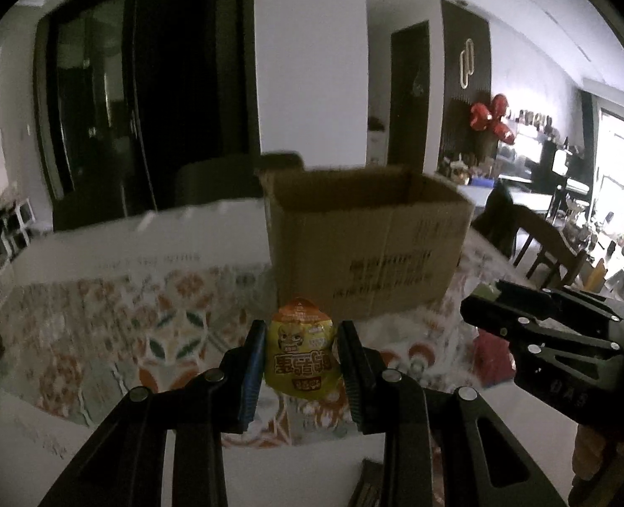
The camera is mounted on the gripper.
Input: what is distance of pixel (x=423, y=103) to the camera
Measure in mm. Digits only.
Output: 2274
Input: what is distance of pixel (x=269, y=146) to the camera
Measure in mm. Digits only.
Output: 1264
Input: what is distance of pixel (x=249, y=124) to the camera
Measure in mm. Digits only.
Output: 1177
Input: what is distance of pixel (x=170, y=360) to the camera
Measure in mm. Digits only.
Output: 249
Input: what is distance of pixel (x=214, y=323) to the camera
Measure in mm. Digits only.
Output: 301
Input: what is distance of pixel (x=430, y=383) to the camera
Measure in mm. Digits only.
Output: 228
